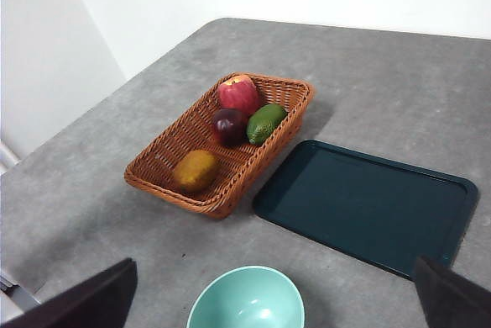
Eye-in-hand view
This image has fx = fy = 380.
- the brown wicker basket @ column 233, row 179 offset from gripper (L/R): 5.6 cm to the left.
- gripper tip distance to the dark teal rectangular tray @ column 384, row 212: 39.4 cm.
